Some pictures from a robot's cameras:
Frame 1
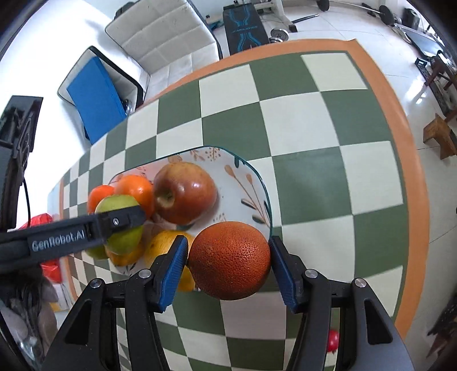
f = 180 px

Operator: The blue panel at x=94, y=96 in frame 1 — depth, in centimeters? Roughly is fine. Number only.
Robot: 61
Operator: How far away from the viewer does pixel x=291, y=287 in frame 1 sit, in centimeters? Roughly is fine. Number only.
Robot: 7
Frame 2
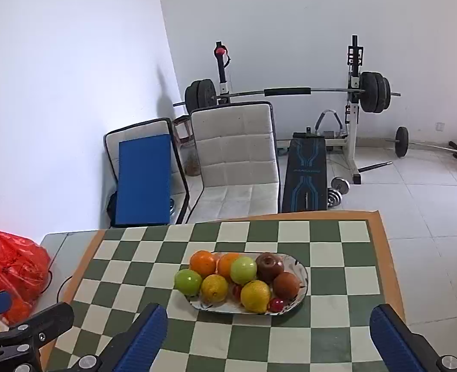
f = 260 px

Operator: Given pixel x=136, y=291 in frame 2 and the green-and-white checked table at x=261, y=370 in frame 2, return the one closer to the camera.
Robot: green-and-white checked table at x=261, y=370 in frame 2
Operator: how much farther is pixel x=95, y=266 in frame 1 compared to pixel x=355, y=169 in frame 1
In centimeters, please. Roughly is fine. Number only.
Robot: 15
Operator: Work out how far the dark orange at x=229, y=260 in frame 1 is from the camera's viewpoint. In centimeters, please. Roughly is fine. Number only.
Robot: 9
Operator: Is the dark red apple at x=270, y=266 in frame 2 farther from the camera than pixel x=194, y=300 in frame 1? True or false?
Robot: True
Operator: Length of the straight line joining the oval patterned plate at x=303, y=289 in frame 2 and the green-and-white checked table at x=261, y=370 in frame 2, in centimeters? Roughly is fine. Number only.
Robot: 19
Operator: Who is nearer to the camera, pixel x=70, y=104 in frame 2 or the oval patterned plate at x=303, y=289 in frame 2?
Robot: oval patterned plate at x=303, y=289 in frame 2
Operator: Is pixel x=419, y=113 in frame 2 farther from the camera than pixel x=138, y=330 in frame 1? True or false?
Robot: True
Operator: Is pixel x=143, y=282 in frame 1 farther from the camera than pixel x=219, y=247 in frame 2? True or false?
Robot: False
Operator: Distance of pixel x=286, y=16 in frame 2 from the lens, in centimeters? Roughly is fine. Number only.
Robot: 186
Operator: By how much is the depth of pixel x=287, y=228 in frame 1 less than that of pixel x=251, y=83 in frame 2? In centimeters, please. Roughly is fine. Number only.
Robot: 208
